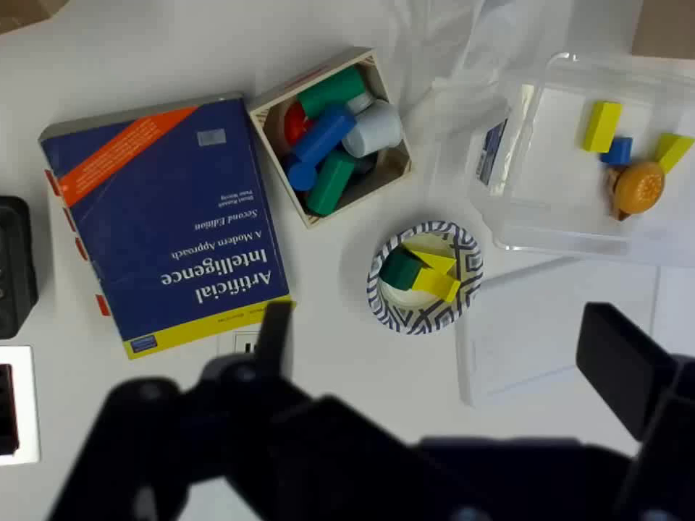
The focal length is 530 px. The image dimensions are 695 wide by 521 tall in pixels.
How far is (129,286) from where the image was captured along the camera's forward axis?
21.42 inches

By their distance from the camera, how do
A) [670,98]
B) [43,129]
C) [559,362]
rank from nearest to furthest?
[43,129]
[670,98]
[559,362]

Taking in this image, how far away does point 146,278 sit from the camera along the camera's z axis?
0.546 m

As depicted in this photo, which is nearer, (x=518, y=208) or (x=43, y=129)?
(x=43, y=129)

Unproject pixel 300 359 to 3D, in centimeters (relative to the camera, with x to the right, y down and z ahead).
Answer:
(-6.0, 12.7, 67.6)

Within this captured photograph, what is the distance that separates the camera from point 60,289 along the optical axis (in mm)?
562

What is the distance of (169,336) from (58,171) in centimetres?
20.1

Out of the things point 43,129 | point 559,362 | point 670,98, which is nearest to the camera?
point 43,129

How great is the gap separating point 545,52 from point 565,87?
1.87 inches

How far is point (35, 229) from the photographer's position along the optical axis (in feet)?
1.749

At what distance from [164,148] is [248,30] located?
0.142 meters

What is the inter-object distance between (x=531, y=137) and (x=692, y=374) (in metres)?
0.555

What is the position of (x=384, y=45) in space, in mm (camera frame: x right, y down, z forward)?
(38, -222, 551)

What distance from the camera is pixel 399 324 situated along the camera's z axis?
0.655m

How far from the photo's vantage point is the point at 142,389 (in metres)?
0.105

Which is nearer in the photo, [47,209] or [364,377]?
[47,209]

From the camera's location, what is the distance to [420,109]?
578 mm

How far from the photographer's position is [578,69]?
581mm

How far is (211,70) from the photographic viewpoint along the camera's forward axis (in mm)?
521

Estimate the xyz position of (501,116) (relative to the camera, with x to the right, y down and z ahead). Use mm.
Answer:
(172, -161, 600)

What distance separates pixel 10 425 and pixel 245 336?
286 millimetres

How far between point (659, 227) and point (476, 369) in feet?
1.016

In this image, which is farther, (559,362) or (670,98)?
(559,362)
